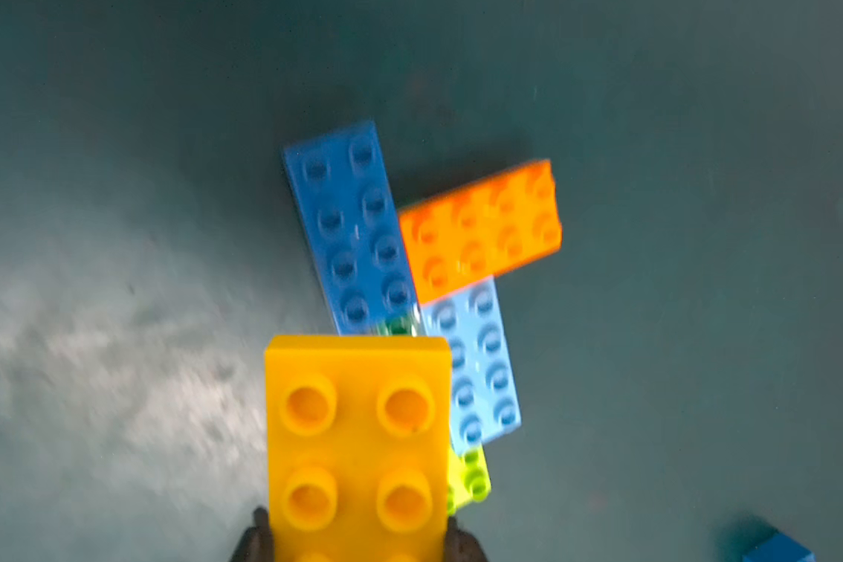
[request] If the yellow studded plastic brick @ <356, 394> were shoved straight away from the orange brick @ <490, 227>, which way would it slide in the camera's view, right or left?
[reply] left
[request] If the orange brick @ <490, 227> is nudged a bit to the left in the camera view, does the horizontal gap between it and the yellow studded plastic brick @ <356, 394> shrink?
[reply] yes
